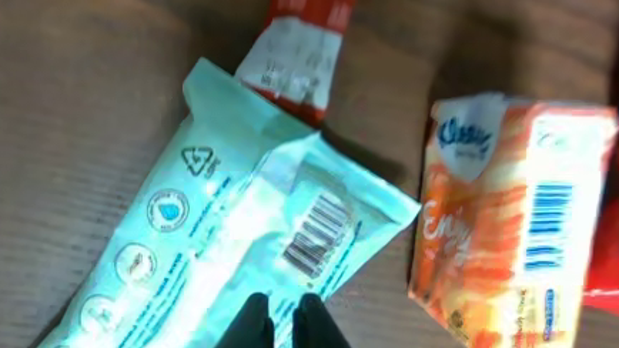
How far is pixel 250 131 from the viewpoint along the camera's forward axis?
0.455ft

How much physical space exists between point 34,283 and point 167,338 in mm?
55

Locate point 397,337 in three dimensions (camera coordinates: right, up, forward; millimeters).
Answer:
(33, -62, 182)

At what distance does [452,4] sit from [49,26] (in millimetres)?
137

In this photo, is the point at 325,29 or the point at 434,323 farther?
the point at 434,323

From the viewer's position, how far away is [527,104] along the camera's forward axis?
123 mm

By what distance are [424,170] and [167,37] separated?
0.327 feet

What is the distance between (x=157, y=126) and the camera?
0.505ft

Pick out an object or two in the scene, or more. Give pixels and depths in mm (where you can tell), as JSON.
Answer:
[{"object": "boxy orange tissue pack", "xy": [515, 228], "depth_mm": 126}, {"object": "glossy teal film packet", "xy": [191, 275]}]

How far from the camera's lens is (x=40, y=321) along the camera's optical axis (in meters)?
0.159

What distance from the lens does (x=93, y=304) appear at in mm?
135

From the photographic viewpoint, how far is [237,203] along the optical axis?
13.7cm

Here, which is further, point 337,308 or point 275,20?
point 337,308

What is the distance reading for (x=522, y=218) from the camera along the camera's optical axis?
0.125m

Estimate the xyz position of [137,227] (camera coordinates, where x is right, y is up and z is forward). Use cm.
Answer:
(-5.1, -1.6, 13.4)

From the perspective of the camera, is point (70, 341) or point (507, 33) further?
point (507, 33)

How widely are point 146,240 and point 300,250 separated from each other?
46 mm

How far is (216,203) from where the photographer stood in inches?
5.35
